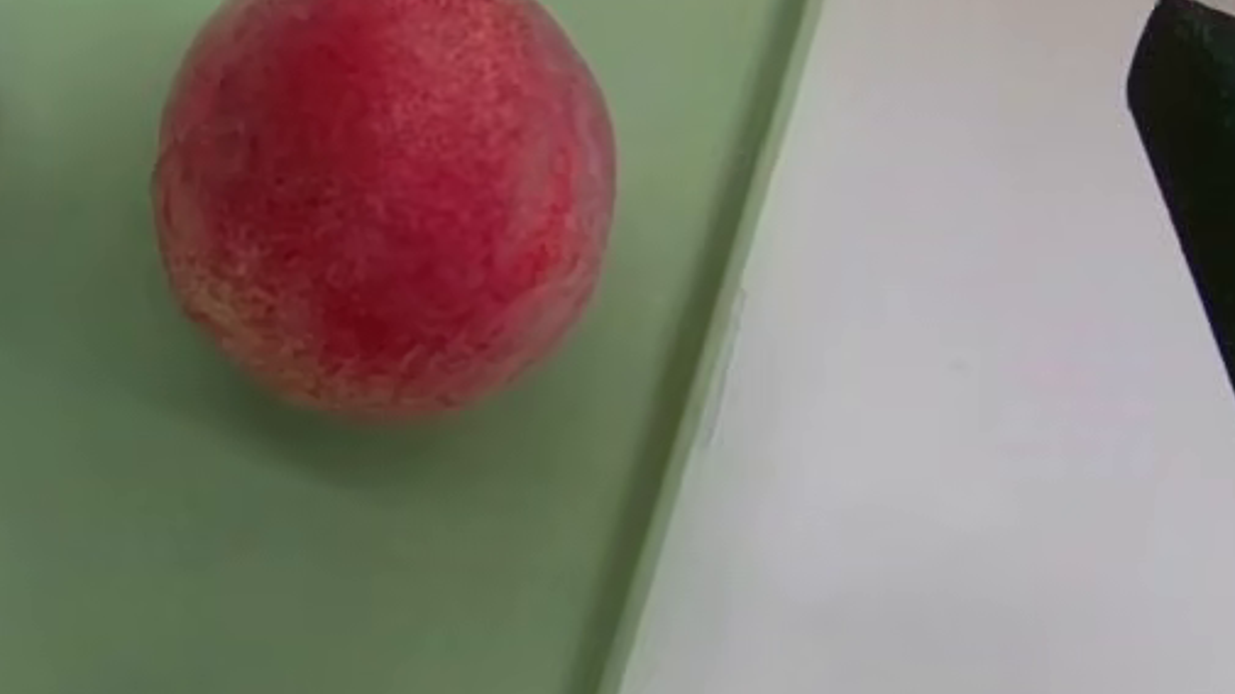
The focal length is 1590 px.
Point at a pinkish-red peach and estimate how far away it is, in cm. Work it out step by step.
Pixel: (387, 116)
Endpoints: (216, 13), (551, 348)
Apparent size = √((551 - 216)² + (348 - 13)²) = 474 px
Actual size ≈ 7.0 cm
Distance = focal length × actual size / apparent size = 1590 × 7.0 / 474 = 23.5 cm
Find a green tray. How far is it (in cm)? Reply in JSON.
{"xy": [204, 661], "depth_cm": 25.2}
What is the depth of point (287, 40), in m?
0.222
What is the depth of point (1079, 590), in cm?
25.5
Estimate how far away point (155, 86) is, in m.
0.296
